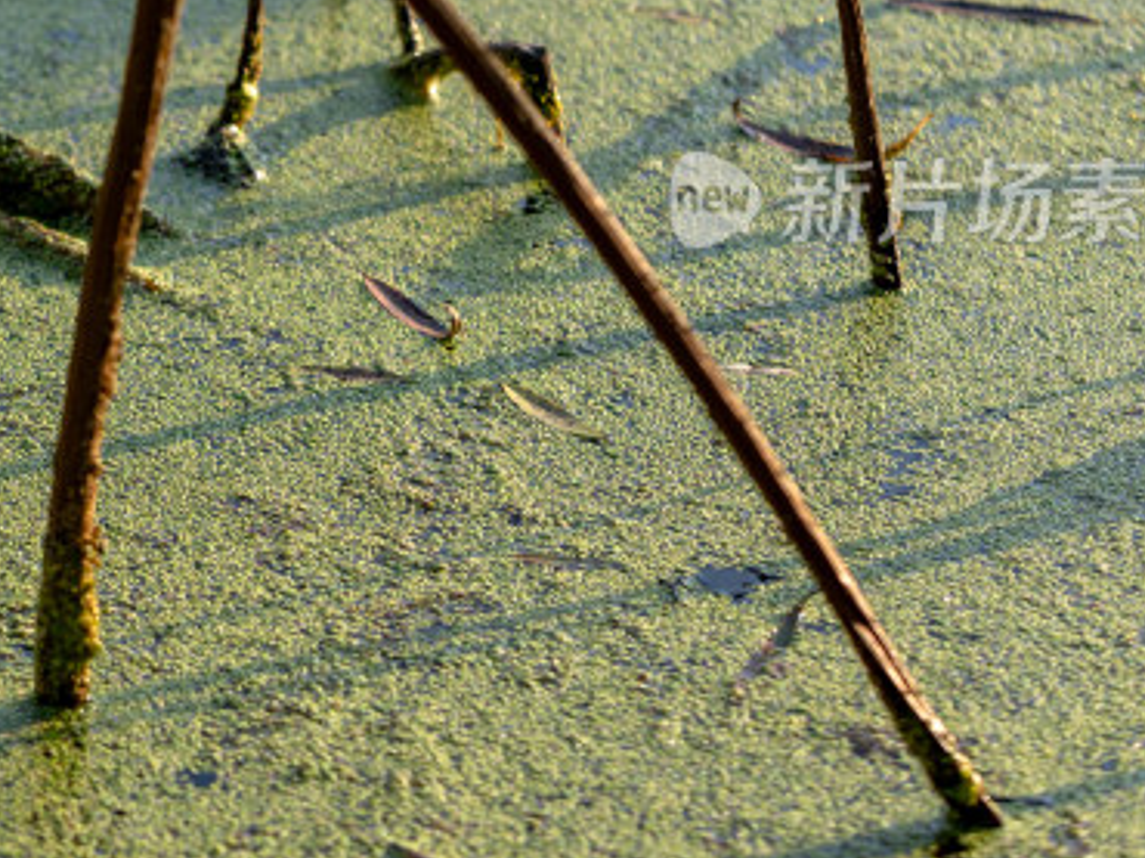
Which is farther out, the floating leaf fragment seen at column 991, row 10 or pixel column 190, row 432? the floating leaf fragment seen at column 991, row 10
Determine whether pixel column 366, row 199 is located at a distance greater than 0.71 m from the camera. yes
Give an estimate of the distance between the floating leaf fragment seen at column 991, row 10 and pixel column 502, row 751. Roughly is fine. 0.62 m
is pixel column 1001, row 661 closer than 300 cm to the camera yes
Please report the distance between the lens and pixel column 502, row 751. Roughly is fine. 1.36 m
